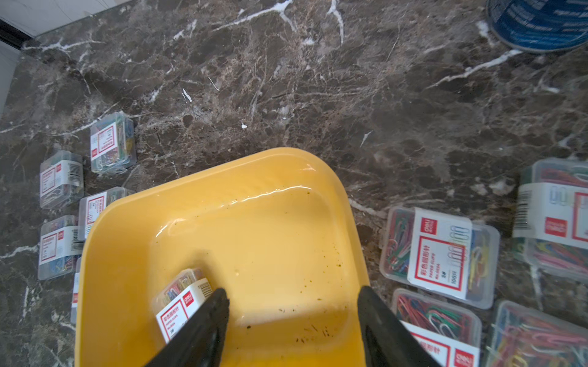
How far is it, along the gripper's heading, from the fingertips to the blue-labelled tin can at (536, 26)? Answer: Around 0.13 metres to go.
How far is it, along the gripper's heading, from the fingertips to the yellow storage tray at (254, 219)? Answer: Around 0.11 metres to go.
The blue-labelled tin can at (536, 26) — how much sideways and how much up or down to line up? Answer: You'd go 0.18 metres to the right and 0.12 metres up.
Is the gripper pointing at the yellow storage tray at (254, 219) tightly enough, meaning within 0.04 metres? (yes/no) Answer: No.
